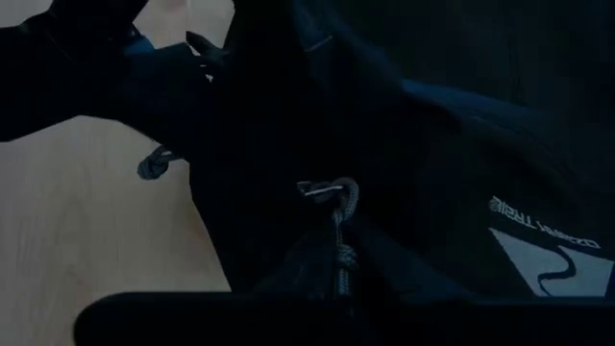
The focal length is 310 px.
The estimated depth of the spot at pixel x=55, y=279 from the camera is 19.5 cm.
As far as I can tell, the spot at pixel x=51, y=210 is 21.1 cm from the camera.
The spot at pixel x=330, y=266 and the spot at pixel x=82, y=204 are 21.8 cm apart.
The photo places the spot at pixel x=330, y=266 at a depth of 6.9 cm.
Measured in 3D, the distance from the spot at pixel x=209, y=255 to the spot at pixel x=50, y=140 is 15.3 cm.
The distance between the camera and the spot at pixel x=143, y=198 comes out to 21.7 cm.
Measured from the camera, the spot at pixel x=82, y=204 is 21.4 cm away.
